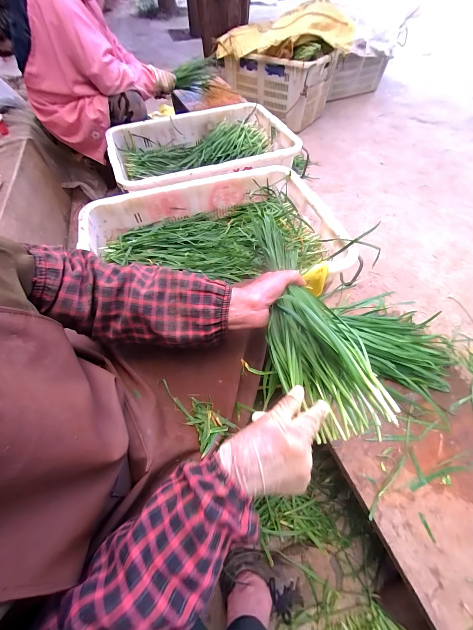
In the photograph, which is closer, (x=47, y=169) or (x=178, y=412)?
(x=178, y=412)

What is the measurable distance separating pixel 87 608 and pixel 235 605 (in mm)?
442

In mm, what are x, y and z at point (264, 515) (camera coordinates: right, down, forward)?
(68, 495, 609)

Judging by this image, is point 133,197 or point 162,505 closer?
point 162,505

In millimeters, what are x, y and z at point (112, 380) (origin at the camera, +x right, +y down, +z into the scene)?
(-167, 89, 333)

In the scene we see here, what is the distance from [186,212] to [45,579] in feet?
2.81

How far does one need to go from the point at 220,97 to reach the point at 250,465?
5.135ft

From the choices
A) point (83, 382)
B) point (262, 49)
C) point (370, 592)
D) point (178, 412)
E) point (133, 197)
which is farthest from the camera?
point (262, 49)

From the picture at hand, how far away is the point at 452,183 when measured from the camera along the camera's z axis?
4.444 ft

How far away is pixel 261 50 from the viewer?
1.38 m

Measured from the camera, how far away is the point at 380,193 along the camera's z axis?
51.73 inches

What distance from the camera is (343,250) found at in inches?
25.62

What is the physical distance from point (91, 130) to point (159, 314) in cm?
111.7

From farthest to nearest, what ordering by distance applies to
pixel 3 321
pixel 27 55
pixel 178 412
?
pixel 27 55
pixel 178 412
pixel 3 321

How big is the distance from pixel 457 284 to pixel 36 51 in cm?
176.9

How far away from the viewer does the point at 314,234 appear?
73.2cm

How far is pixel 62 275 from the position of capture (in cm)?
30.8

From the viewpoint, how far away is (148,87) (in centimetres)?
100.1

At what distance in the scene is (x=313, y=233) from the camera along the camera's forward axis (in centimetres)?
73.4

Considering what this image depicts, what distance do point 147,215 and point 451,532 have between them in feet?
3.33

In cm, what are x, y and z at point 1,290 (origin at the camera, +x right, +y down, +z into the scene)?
(-20.2, -2.1, 21.3)

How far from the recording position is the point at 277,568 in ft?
1.73

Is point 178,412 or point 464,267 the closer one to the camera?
point 178,412
